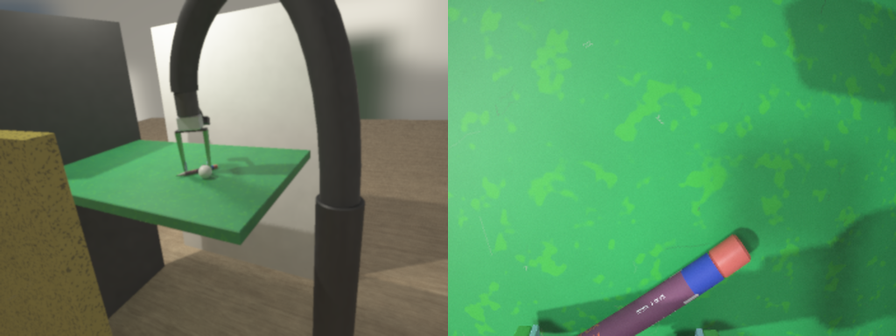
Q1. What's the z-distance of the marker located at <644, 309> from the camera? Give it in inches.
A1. ~4.8 in.

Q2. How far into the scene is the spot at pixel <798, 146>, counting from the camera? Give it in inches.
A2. ~5.1 in.

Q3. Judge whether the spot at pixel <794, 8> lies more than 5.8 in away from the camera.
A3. No.

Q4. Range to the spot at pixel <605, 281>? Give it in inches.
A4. ~5.1 in.

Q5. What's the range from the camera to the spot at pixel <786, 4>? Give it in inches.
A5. ~4.6 in.

